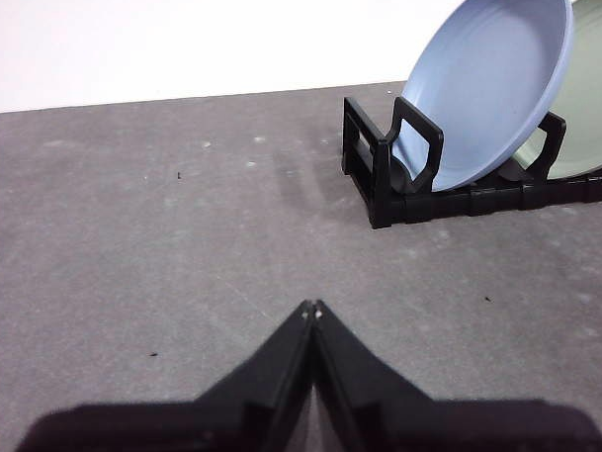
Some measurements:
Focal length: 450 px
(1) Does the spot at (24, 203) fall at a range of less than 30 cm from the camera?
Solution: No.
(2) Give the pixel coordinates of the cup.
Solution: I can't see the cup here.
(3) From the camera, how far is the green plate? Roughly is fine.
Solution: That's 40 cm.
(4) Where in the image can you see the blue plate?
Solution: (492, 81)
